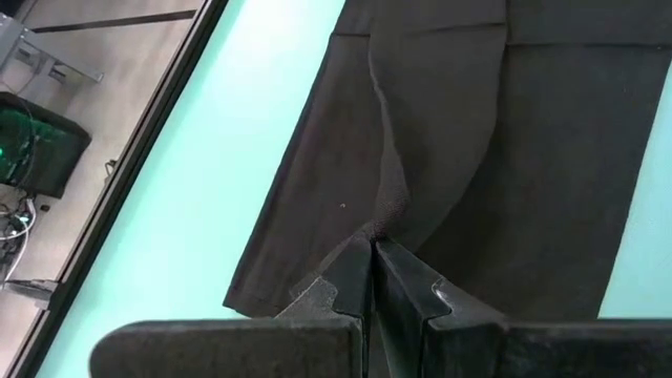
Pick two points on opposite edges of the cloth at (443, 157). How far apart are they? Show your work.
True span ~ 22.0 cm
Endpoints: (285, 155), (640, 160)
Apparent span = sqrt((640 - 285)**2 + (160 - 155)**2) = 355 px
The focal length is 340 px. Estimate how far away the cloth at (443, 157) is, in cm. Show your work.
Distance = focal length * true span / apparent span = 340 * 22.0 / 355 = 21.1 cm
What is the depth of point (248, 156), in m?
0.30
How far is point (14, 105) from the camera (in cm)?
208.6
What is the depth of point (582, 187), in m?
0.17
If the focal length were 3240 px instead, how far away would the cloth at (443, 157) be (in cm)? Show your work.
Distance = focal length * true span / apparent span = 3240 * 22.0 / 355 = 200.8 cm
